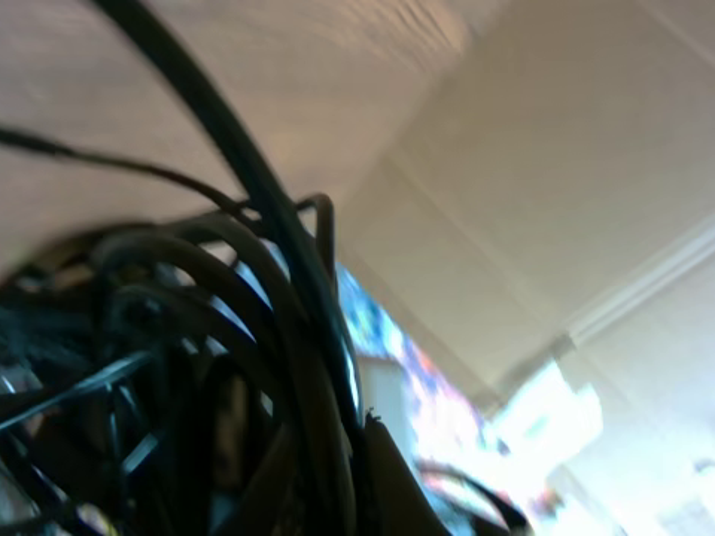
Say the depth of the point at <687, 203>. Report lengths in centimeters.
The depth is 67.1 centimeters.

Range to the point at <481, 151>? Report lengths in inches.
Roughly 30.1 inches.

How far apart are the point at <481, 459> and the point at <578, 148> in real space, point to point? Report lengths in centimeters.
59.2 centimeters or so.

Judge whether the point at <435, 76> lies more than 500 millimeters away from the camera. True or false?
True.

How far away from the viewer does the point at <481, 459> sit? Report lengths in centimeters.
About 93.4 centimeters from the camera.

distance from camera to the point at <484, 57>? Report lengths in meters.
Roughly 0.725 meters from the viewpoint.

